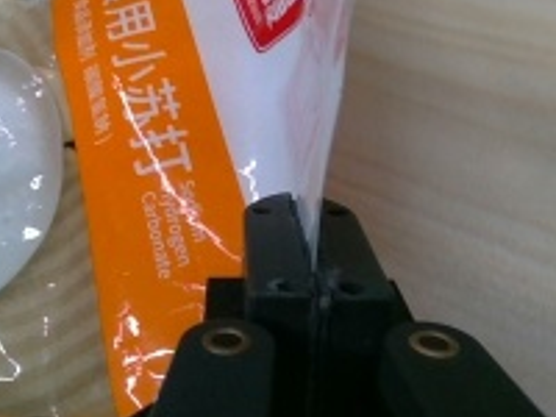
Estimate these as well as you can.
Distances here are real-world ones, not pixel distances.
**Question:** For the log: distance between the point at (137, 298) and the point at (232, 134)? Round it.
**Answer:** The distance from the point at (137, 298) to the point at (232, 134) is 4 centimetres.

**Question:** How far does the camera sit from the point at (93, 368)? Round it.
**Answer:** The scene depth at the point at (93, 368) is 13 centimetres.

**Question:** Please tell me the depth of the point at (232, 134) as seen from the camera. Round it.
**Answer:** The point at (232, 134) sits 12 centimetres from the camera.

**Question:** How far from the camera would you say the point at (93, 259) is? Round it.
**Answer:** Along the camera's viewing axis, the point at (93, 259) is 13 centimetres out.

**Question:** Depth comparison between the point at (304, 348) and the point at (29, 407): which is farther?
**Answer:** Checking the point at (304, 348) against the point at (29, 407), the farther from the camera turns out to be the point at (29, 407).

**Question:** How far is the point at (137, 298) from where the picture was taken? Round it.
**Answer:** The camera is separated from the point at (137, 298) by 13 centimetres.

